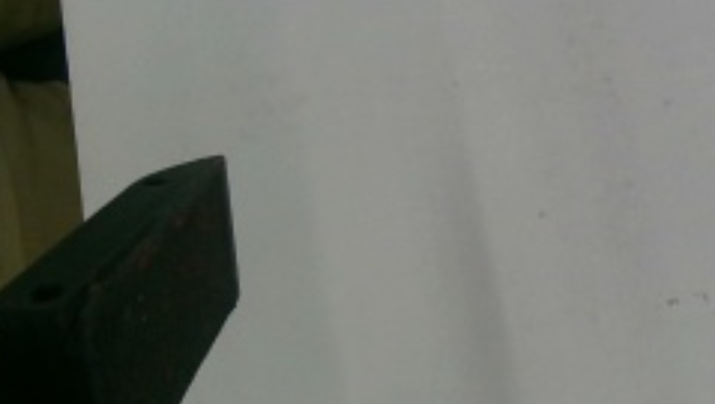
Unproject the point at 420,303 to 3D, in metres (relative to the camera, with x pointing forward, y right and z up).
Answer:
(0.238, 0.023, -0.036)

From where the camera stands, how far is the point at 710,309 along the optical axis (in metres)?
0.225

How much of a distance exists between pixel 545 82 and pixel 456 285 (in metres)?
0.083

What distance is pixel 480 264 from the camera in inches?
9.29

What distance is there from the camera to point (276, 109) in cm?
24.9

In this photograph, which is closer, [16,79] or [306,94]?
[306,94]

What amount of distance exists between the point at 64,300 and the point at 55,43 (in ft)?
1.414

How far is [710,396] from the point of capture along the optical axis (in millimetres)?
223

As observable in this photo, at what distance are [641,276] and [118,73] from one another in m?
0.210

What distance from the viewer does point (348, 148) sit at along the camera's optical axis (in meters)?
0.245

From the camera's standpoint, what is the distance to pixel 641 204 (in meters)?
0.230

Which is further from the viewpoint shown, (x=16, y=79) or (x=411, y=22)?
(x=16, y=79)

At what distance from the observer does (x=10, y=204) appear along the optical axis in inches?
13.93

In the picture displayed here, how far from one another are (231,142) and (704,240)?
0.179 m

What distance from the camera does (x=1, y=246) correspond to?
1.137ft

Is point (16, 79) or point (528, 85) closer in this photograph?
point (528, 85)

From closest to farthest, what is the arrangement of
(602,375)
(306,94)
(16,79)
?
(602,375) < (306,94) < (16,79)

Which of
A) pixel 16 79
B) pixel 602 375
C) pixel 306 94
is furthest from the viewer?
pixel 16 79

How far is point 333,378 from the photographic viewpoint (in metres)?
0.240

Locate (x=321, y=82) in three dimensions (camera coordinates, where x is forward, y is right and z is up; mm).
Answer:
(248, -13, 45)

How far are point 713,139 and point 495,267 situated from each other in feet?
0.316

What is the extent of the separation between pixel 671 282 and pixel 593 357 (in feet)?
0.130

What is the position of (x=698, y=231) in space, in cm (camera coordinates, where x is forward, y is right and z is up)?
(22.7, 12.6, -1.2)
